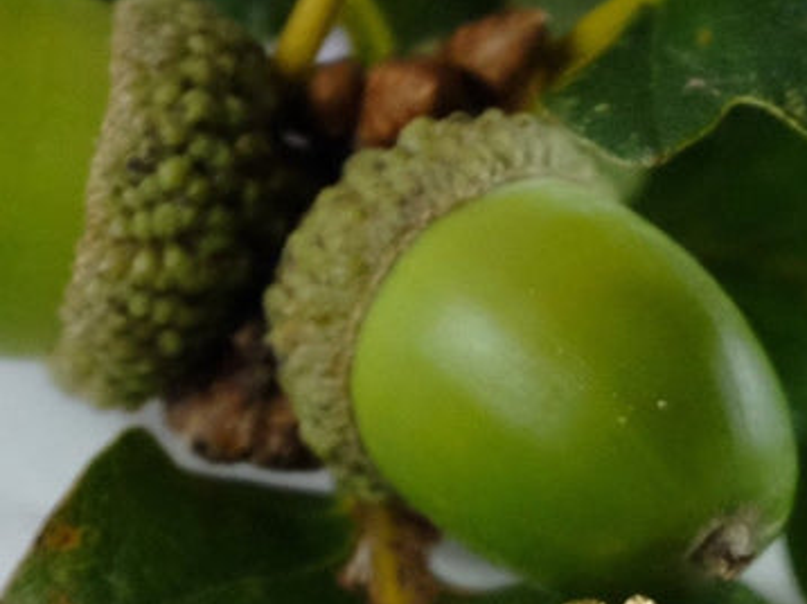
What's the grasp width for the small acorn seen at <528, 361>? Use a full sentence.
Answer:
The breadth of the small acorn seen at <528, 361> is about 1.4cm.
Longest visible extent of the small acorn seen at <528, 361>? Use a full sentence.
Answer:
From one end to the other, the small acorn seen at <528, 361> is roughly 2.1cm.
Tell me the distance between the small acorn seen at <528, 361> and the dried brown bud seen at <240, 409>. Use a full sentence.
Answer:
The vector from the small acorn seen at <528, 361> to the dried brown bud seen at <240, 409> has a length of 2.2cm.
